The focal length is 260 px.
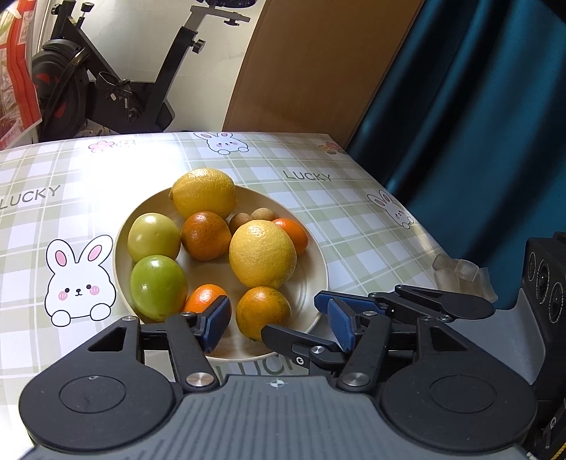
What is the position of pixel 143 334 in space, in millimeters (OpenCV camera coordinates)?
(-52, 37, 89)

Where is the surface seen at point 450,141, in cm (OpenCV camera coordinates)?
(33.7, -19.0, 41.1)

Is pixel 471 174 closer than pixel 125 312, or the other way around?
pixel 125 312

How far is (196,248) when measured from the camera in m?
0.211

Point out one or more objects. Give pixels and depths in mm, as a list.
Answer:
- bench (354, 219): 367 mm

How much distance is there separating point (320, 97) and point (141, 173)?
437mm

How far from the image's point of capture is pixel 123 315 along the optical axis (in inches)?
7.00

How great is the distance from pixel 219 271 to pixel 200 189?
0.076 m

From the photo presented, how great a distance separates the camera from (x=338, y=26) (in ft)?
1.341

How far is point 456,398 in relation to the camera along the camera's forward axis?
4.4cm

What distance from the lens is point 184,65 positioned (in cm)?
91.8

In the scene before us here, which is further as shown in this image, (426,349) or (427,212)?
(427,212)

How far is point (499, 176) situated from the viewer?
12.95 inches

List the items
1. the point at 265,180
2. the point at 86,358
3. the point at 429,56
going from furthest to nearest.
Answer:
the point at 429,56 > the point at 265,180 > the point at 86,358

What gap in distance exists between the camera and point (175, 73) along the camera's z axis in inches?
28.59

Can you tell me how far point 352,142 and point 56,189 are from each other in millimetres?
619

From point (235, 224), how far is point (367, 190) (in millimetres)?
290

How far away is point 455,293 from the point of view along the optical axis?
16.9 cm
